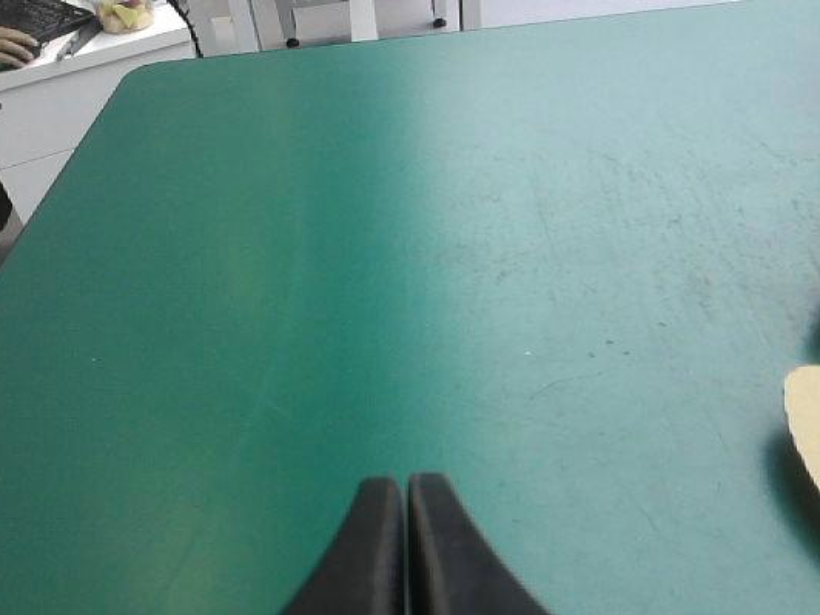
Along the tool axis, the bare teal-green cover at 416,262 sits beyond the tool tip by 320 millimeters.
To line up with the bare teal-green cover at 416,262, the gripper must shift right.
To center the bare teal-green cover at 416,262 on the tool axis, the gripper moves 14 millimeters right and 45 millimeters down.
